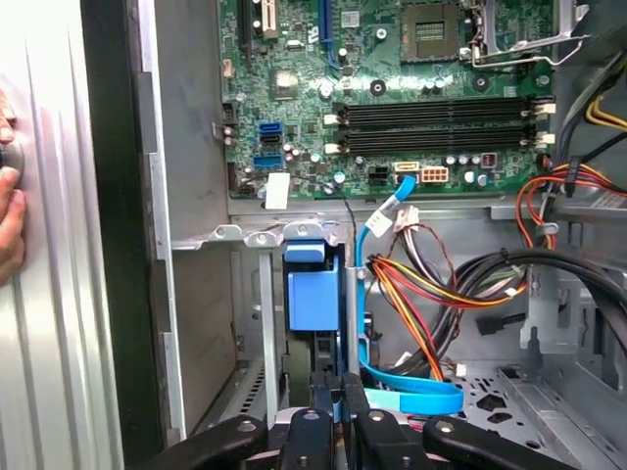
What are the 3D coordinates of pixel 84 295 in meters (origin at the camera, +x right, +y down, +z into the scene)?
(-0.210, 0.050, 0.352)

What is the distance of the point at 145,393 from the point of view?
16.4 cm

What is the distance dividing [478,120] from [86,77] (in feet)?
0.816

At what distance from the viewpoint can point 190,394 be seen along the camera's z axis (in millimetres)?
224

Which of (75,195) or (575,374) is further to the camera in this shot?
(75,195)

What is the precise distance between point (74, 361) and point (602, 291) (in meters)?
0.421

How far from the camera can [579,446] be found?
225mm

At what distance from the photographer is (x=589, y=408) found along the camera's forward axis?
246 millimetres

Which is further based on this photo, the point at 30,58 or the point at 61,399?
the point at 61,399

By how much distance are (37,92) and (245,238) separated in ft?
0.972

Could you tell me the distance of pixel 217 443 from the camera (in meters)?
0.096

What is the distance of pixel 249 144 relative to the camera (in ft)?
0.996

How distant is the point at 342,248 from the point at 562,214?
0.176 metres

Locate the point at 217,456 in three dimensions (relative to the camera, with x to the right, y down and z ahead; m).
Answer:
(-0.023, 0.052, 0.093)

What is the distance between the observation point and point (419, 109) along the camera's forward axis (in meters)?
0.284

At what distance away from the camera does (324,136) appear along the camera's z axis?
29.8 cm

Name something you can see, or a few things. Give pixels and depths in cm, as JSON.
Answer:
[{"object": "disk", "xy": [311, 299], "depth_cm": 16.9}]

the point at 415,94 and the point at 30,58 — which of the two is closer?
the point at 415,94
